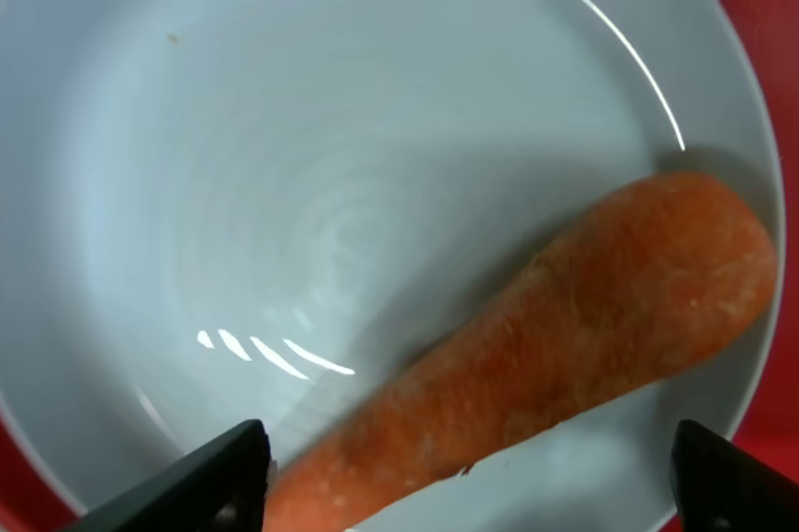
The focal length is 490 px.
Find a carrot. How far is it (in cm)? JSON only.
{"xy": [645, 287], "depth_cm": 8.2}
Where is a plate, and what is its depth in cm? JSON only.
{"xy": [290, 167], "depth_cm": 12.0}
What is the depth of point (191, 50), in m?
0.114
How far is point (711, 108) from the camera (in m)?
0.102
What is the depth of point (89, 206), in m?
0.120
